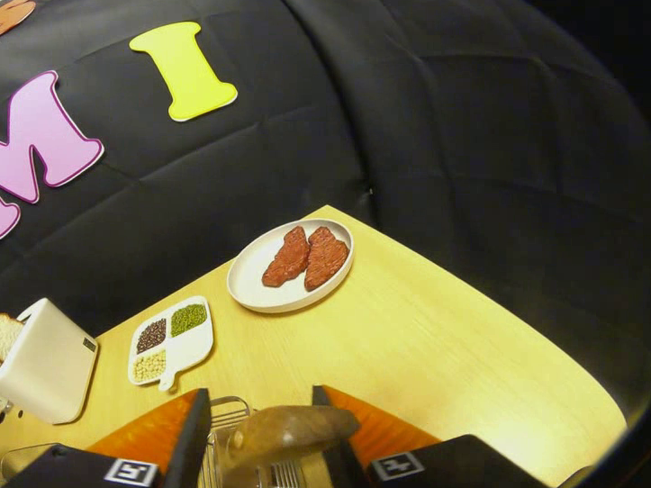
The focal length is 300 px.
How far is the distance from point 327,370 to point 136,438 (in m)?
0.23

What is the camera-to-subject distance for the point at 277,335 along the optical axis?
339 mm

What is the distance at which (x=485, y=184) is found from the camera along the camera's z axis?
65.8 cm

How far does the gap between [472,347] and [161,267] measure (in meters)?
0.61

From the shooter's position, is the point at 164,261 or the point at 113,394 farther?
the point at 164,261

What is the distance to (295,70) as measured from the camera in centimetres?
61.1

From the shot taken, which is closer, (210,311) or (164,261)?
(210,311)

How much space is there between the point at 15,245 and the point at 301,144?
0.73 m

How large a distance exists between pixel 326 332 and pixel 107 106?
2.031 ft

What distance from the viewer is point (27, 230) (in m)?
0.35

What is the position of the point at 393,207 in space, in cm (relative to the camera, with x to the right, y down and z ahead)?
(21.2, -12.6, 85.9)

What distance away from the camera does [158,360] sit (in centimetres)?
32.3

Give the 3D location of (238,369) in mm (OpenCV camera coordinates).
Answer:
(-98, 169, 301)

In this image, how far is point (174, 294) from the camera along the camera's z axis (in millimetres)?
490

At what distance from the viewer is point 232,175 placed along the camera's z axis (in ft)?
1.98

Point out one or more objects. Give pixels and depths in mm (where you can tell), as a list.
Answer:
- brown wooden spoon [290,432]
- yellow tabletop [443,358]: 251 mm
- wire chopstick holder [288,483]

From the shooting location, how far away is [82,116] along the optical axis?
36.8cm

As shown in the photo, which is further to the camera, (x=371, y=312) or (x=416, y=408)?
(x=371, y=312)
